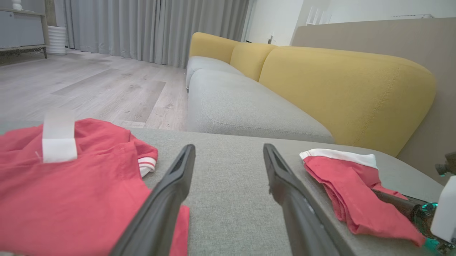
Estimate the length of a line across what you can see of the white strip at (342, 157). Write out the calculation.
Physical span ≈ 13.1 cm
Opposite edges: (302, 152), (375, 161)
Apparent span = √((375 - 302)² + (161 - 152)²) = 74 px
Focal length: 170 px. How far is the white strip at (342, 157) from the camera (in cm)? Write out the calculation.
Depth = focal length · physical span / apparent span = 170 · 13.1 / 74 = 30.1 cm
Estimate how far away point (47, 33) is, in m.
1.90
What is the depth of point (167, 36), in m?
3.02
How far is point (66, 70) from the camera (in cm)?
172.9
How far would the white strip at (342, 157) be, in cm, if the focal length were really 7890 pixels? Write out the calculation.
Depth = focal length · physical span / apparent span = 7890 · 13.1 / 74 = 1396.7 cm
